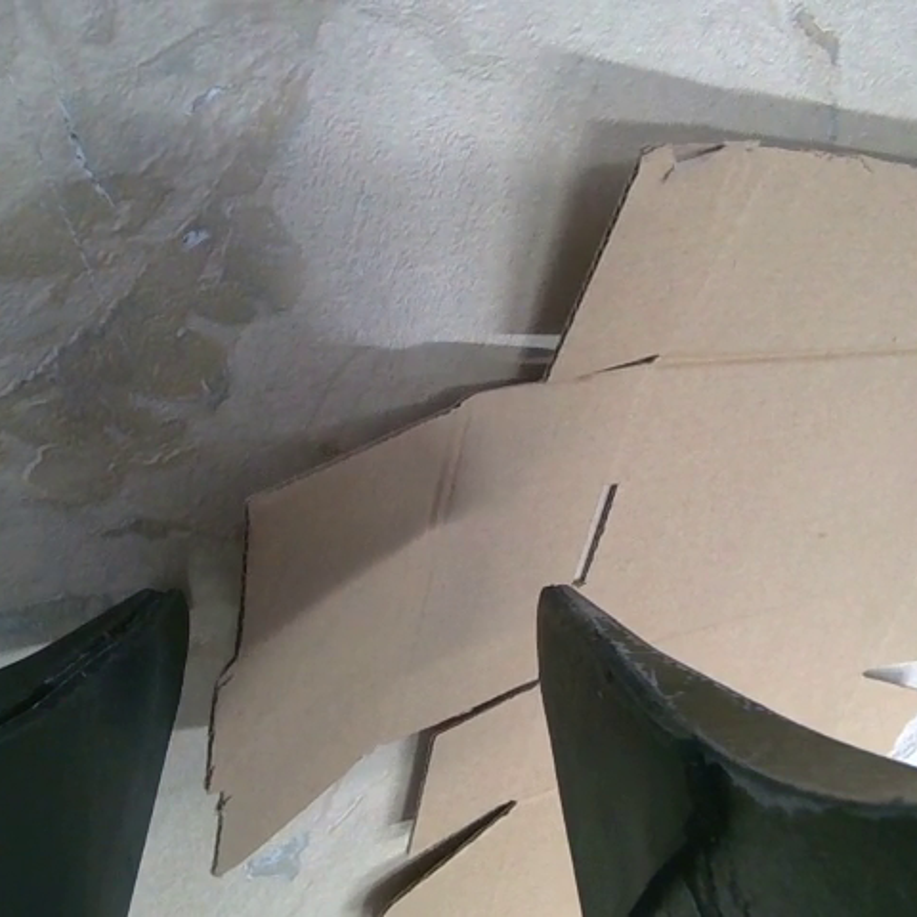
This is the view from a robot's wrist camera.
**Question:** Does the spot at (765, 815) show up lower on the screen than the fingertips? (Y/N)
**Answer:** Y

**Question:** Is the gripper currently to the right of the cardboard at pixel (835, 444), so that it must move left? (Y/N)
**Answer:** N

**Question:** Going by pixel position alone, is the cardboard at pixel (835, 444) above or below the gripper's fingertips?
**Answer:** above

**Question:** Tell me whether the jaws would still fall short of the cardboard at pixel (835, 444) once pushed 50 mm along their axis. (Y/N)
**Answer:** Y

